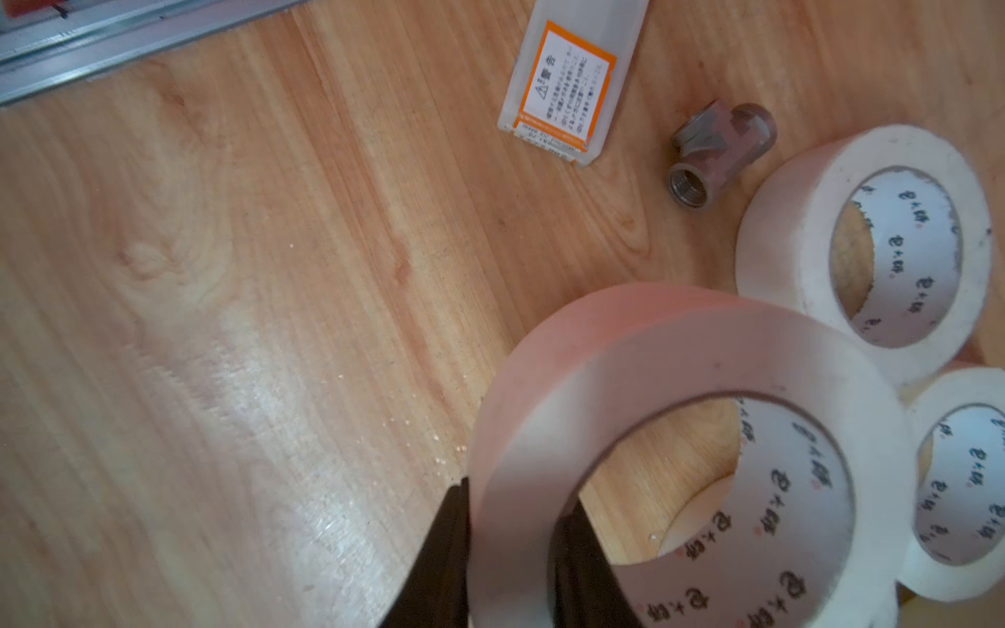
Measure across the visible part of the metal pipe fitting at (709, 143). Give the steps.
Actual size ~ 3.3 cm
Opposite edges: (688, 121), (738, 173)
Apparent size = sqrt((738 - 688)**2 + (173 - 121)**2) = 72 px
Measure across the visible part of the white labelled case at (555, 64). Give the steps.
Actual size ~ 4.8 cm
Opposite edges: (519, 53), (622, 85)
Apparent size = sqrt((622 - 519)**2 + (85 - 53)**2) = 108 px
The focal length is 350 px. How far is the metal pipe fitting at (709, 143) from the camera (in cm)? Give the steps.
Distance = focal length * actual size / apparent size = 350 * 3.3 / 72 = 16.0 cm
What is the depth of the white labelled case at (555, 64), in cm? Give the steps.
Distance = focal length * actual size / apparent size = 350 * 4.8 / 108 = 15.6 cm
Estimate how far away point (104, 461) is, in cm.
14.4
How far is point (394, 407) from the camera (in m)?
0.16
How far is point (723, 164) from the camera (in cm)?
16.2
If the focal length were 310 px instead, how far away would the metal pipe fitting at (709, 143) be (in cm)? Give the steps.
Distance = focal length * actual size / apparent size = 310 * 3.3 / 72 = 14.2 cm
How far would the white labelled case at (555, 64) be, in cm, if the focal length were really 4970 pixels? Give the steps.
Distance = focal length * actual size / apparent size = 4970 * 4.8 / 108 = 220.9 cm
